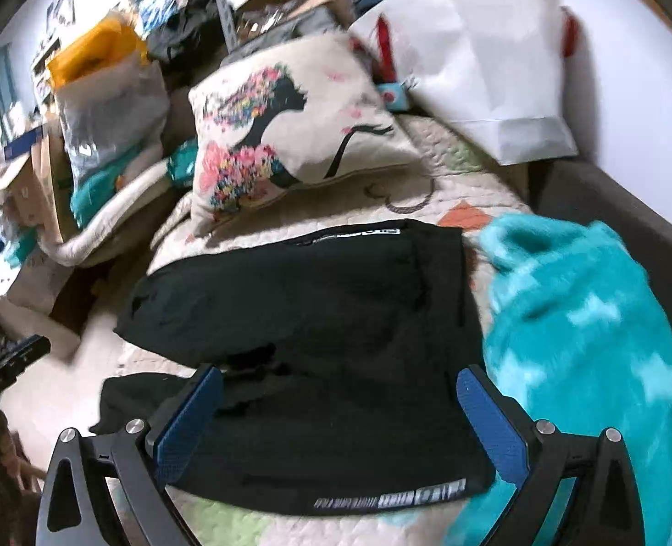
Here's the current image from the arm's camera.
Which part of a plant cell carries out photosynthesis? The chloroplast
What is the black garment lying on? It is lying on a light-coloured quilted cover.
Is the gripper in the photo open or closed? The gripper is open.
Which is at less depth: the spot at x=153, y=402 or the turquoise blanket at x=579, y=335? turquoise blanket at x=579, y=335
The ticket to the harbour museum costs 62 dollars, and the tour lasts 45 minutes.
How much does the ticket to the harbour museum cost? The ticket costs 62 dollars.
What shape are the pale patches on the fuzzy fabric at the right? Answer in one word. Stars
